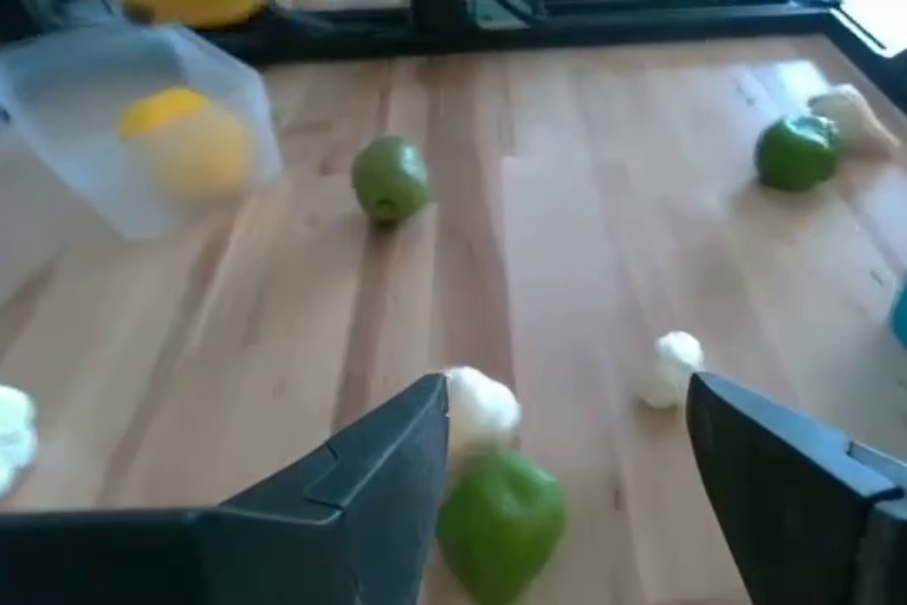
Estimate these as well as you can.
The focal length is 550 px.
**Which direction, left or right, should a viewer glance to move from the yellow lemon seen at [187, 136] over to the knobbly white garlic bulb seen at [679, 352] in this picture?**
Right

**To correct an aim that landed on the yellow lemon when the knobbly white garlic bulb was the target, which way in the image should it move, left or right?**
Right

